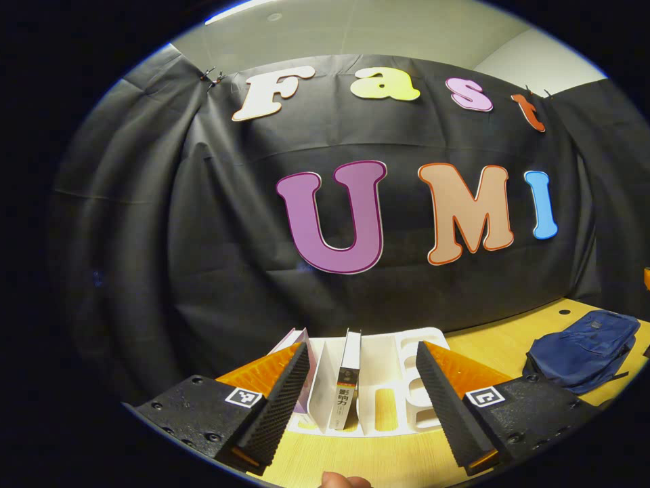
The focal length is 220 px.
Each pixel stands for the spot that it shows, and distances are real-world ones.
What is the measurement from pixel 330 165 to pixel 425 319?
577mm

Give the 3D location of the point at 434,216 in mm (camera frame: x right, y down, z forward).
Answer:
(280, -84, 507)

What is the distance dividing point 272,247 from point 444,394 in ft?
1.82

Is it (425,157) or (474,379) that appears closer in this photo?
(474,379)

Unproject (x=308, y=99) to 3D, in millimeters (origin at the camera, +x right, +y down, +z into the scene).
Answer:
(-78, -524, 558)

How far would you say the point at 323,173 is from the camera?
538 millimetres

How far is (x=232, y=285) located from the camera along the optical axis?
22.74 inches

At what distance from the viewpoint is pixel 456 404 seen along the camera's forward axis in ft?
0.17

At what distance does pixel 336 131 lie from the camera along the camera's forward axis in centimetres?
53.3

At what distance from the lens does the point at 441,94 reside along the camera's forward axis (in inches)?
19.08

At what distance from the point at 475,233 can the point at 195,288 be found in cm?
82.4

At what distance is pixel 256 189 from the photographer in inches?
22.28

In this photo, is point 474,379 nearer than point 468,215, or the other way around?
point 474,379

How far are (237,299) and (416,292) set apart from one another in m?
0.52

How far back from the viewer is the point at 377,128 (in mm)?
516

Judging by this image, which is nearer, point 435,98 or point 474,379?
point 474,379

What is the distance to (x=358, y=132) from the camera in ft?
1.72
